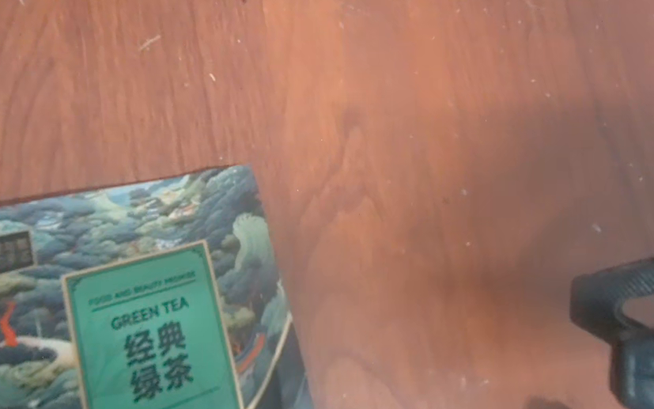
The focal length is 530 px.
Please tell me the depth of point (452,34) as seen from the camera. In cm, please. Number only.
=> 22.4
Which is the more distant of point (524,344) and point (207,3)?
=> point (524,344)
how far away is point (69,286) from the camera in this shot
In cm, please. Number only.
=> 13.3
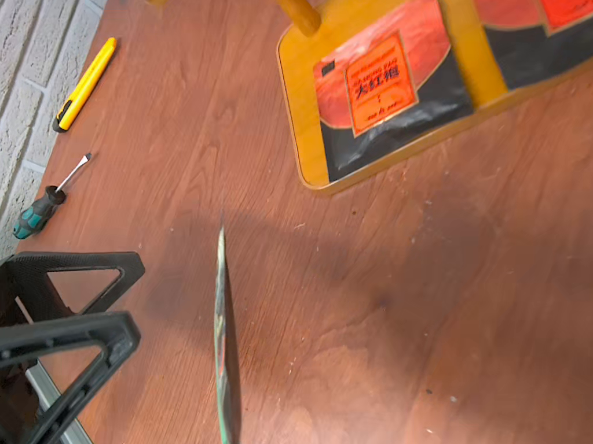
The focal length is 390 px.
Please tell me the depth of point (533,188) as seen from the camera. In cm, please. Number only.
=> 19.8
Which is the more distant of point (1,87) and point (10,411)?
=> point (1,87)
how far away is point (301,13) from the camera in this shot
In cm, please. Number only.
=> 27.5
